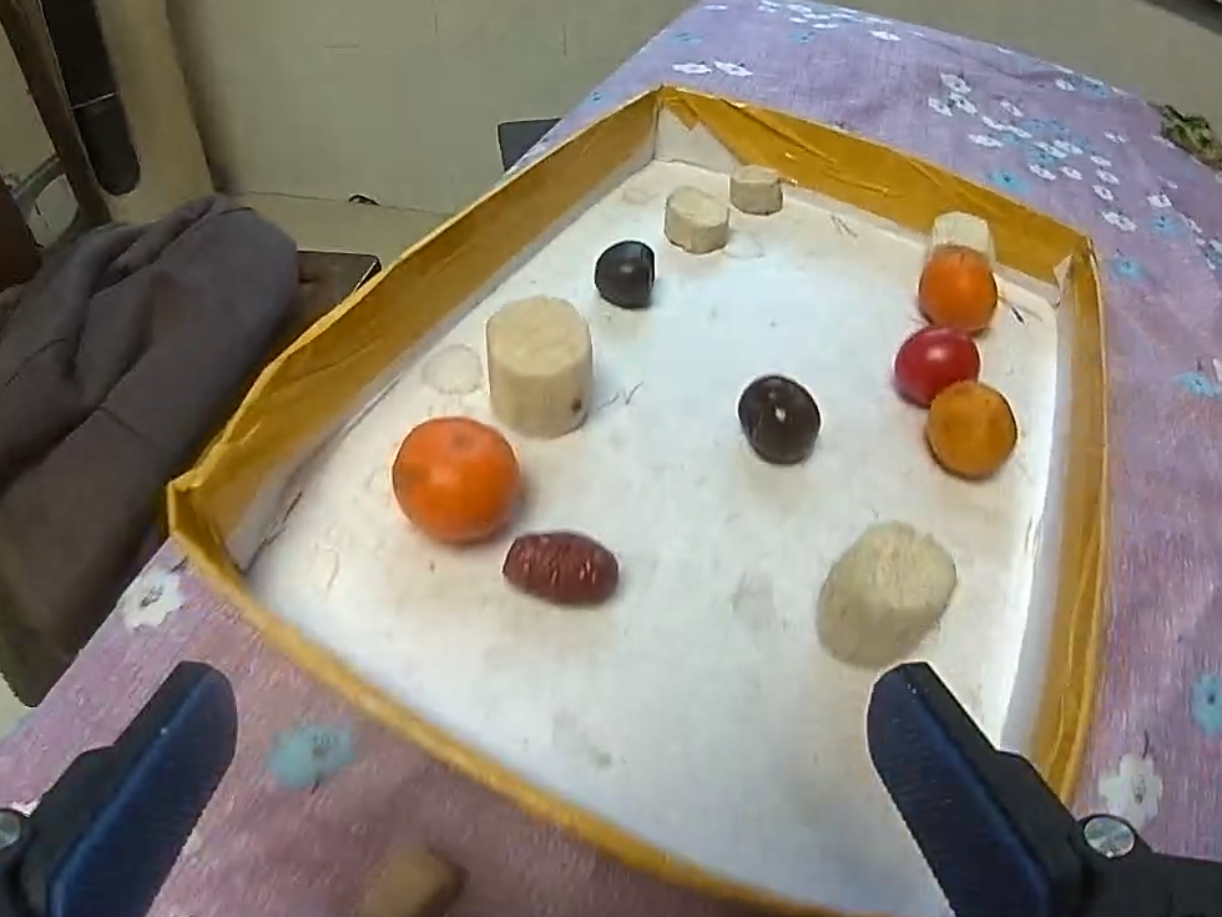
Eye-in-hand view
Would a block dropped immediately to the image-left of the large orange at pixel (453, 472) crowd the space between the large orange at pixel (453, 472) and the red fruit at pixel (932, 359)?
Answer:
no
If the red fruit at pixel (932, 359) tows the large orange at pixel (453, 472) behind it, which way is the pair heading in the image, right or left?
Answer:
right
